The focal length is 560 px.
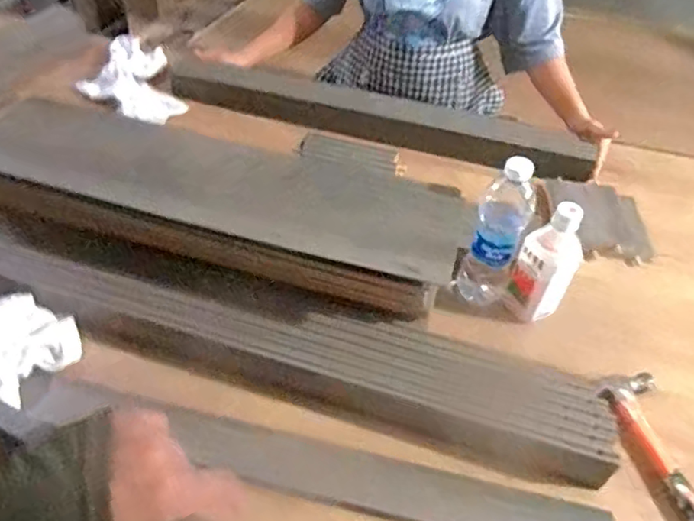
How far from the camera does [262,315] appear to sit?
70.5cm

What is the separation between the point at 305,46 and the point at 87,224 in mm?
793

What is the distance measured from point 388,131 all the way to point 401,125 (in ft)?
0.09

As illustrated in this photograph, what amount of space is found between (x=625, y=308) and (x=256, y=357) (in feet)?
1.84

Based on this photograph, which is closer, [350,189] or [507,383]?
[507,383]

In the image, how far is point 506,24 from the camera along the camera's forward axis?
1162 millimetres

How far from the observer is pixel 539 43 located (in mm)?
1172

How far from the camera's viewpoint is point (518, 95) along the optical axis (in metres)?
1.50

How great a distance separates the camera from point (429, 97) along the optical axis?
1.23m

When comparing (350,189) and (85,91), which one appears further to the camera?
(85,91)

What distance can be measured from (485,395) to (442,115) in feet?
2.36

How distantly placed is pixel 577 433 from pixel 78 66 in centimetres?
124.1

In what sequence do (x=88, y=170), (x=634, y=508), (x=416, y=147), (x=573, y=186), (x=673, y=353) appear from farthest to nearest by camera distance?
(x=416, y=147)
(x=573, y=186)
(x=673, y=353)
(x=88, y=170)
(x=634, y=508)

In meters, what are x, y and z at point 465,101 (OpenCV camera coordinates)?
(0.259, -0.350, 1.252)

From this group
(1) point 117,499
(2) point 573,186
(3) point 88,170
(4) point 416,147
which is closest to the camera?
(1) point 117,499

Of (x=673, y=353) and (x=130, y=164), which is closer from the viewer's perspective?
(x=130, y=164)

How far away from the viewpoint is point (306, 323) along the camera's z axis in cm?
70.5

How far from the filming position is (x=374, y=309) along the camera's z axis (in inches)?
28.06

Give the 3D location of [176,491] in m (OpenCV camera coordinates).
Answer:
(-0.092, 0.125, 0.299)

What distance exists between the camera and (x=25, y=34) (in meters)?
1.26

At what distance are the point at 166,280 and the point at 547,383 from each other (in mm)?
483

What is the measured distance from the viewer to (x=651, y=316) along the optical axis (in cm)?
85.1

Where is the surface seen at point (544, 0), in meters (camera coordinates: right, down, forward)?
(0.390, -0.516, 1.137)
